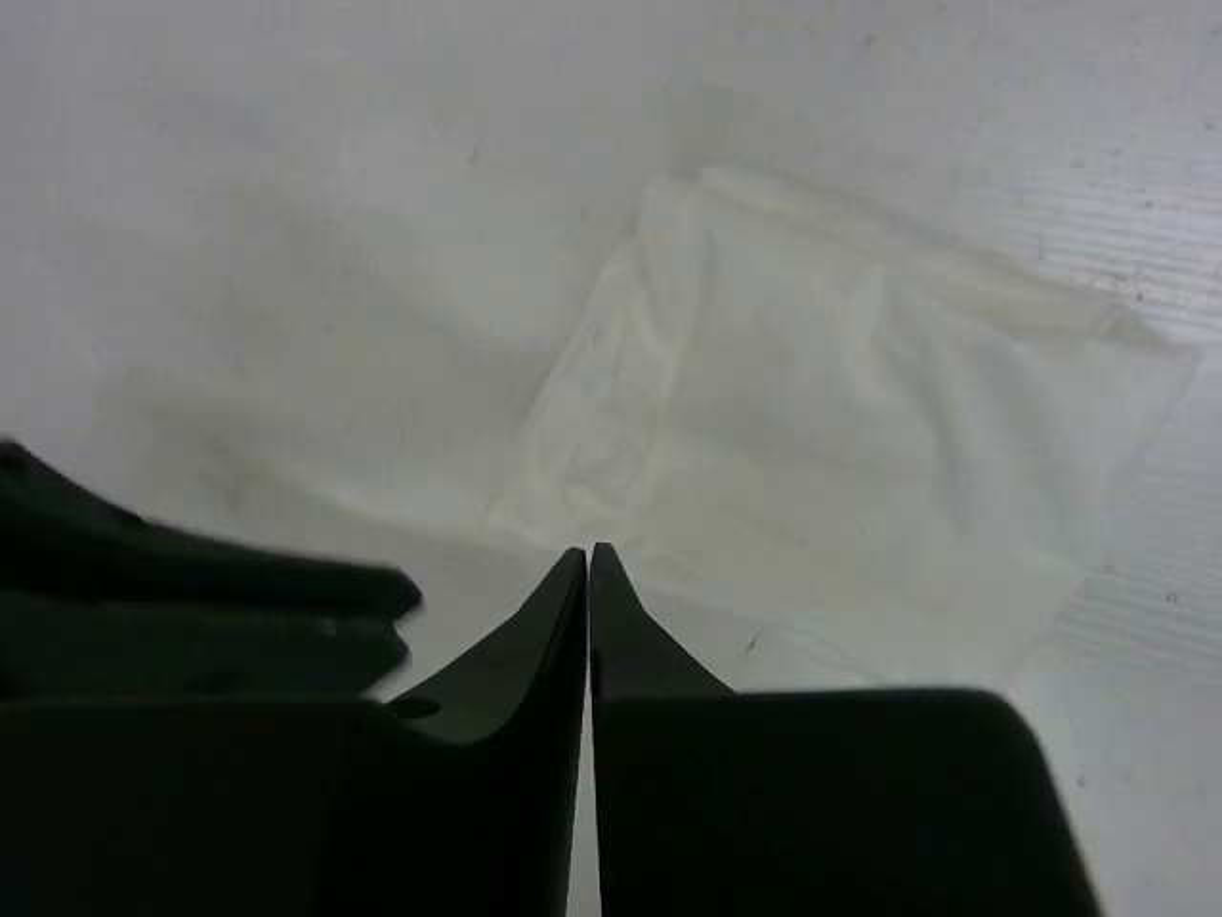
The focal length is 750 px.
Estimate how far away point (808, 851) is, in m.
0.030
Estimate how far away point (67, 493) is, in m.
0.197
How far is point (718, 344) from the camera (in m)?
0.263
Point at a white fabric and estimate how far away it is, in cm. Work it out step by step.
Position in the image: (833, 421)
Edges: (581, 327), (1100, 527)
Span in pixels = √((1100 - 581)² + (527 - 327)²) = 556 px
True span ≈ 18.3 cm
Depth = focal length · true span / span in pixels = 750 · 18.3 / 556 = 24.7 cm
